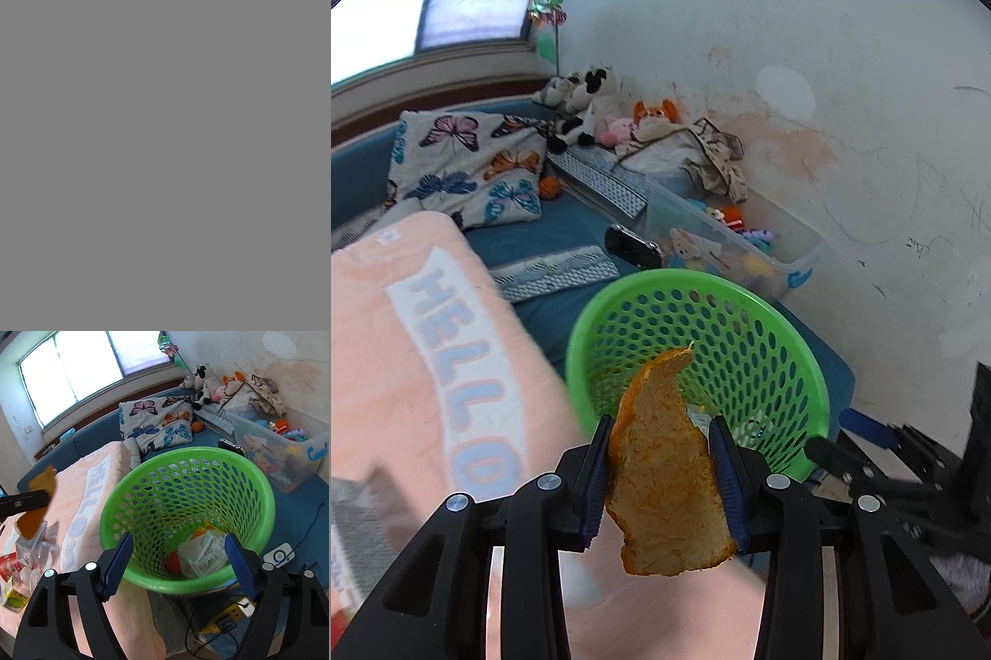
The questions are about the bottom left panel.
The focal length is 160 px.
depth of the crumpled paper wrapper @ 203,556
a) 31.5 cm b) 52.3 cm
a) 31.5 cm
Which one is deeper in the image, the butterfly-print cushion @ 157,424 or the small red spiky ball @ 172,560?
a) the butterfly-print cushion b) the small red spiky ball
a) the butterfly-print cushion
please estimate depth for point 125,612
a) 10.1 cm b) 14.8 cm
b) 14.8 cm
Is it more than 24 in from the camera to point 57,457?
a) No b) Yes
b) Yes
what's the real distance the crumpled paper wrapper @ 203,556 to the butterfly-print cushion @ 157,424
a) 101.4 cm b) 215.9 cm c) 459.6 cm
a) 101.4 cm
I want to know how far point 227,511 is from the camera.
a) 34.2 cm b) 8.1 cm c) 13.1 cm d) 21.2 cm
a) 34.2 cm
